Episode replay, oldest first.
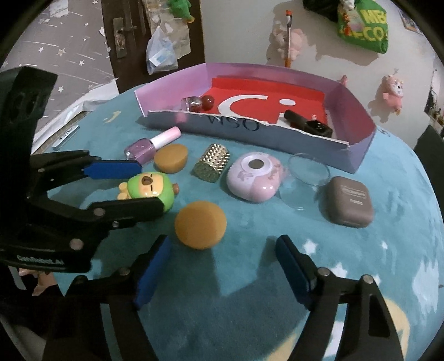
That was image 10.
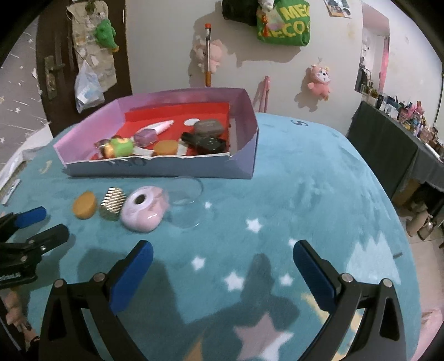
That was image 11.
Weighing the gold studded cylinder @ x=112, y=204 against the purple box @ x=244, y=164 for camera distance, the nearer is the gold studded cylinder.
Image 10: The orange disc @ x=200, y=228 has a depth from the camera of 12 cm.
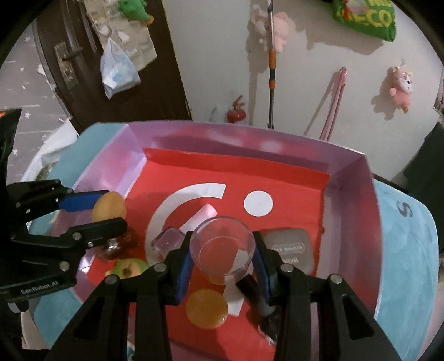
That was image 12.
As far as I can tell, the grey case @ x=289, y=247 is 14 cm from the camera.
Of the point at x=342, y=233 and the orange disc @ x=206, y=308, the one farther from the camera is the point at x=342, y=233.
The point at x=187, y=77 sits 103 cm from the camera.
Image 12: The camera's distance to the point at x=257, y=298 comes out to 12 cm.
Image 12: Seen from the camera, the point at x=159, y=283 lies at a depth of 7 cm.
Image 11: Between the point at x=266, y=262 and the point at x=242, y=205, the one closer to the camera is the point at x=266, y=262.
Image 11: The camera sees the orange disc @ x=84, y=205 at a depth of 15 cm.
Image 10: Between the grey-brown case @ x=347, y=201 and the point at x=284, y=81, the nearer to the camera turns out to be the grey-brown case @ x=347, y=201.
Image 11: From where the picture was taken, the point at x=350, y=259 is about 13 cm away.
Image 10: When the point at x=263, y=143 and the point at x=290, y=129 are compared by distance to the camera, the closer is the point at x=290, y=129.
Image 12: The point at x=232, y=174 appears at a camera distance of 21 cm.
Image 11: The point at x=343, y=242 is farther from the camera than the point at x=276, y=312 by 4 cm.
